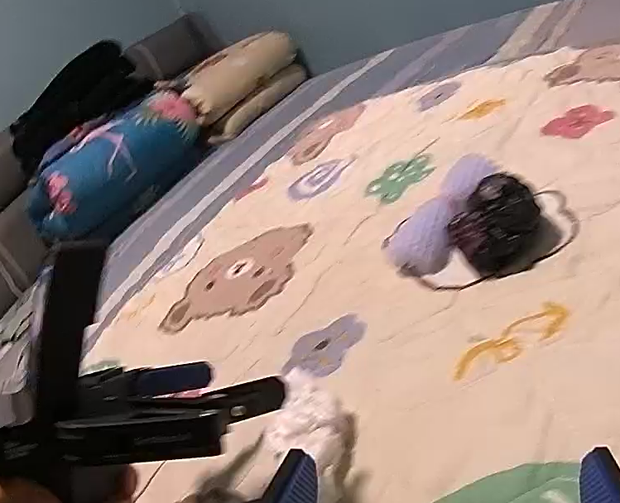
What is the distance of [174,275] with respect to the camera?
0.805 meters

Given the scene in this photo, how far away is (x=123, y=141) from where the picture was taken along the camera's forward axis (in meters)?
1.598

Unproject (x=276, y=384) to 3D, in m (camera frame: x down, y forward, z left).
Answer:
(0.072, 0.274, 0.020)

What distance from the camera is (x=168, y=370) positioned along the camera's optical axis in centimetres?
33.7

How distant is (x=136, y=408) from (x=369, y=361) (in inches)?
7.79

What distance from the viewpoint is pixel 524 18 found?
4.494ft

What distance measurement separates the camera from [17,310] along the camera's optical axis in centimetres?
159.7

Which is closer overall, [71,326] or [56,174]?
[71,326]

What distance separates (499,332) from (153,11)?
2.730 meters

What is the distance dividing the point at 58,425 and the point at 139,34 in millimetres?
2653

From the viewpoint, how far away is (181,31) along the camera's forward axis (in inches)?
96.87

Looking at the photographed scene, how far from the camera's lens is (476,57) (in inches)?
46.43

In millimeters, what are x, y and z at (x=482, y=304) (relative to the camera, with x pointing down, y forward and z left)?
(39, 360, -127)

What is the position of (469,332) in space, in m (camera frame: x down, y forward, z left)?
(0.056, 0.341, -0.111)

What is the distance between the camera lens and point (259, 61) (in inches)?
80.63

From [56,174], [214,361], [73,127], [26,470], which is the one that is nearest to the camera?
[26,470]

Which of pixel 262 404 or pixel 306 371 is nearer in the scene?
pixel 262 404

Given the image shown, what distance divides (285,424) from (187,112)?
1624 millimetres

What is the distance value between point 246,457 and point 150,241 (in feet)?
3.344

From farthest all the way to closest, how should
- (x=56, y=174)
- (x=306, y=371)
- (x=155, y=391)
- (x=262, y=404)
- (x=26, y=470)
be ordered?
(x=56, y=174) > (x=306, y=371) > (x=155, y=391) > (x=262, y=404) > (x=26, y=470)

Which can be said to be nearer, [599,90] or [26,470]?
[26,470]

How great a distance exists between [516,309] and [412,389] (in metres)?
0.092

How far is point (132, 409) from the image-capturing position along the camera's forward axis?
236mm
